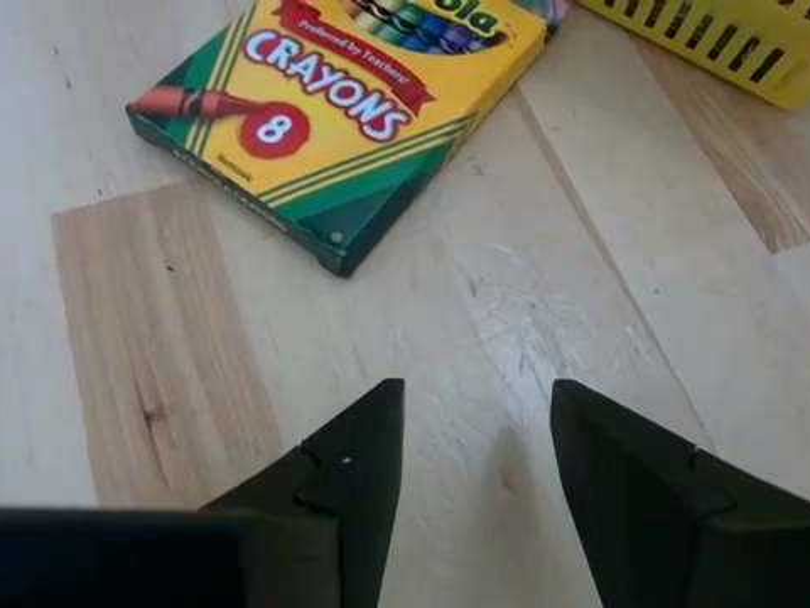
What's the left-right, up-down, front-back correction to get the jaws on the yellow bin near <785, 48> in mm?
88 mm right, 69 mm up, 69 mm forward

Ignoring left-right and up-down, how far ahead of the fingers along the gripper's pointing direction is the crayon box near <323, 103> in mm?
59 mm

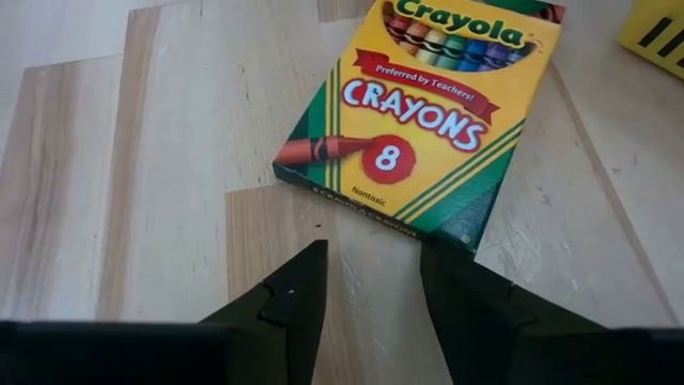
What's the left-right, up-down, front-back correction to get the jaws on the yellow bin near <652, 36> in mm?
103 mm right, 65 mm up, 43 mm forward

Ignoring left-right and up-down, how far ahead of the fingers along the gripper's pointing direction is the crayon box near <400, 144> in mm?
20 mm

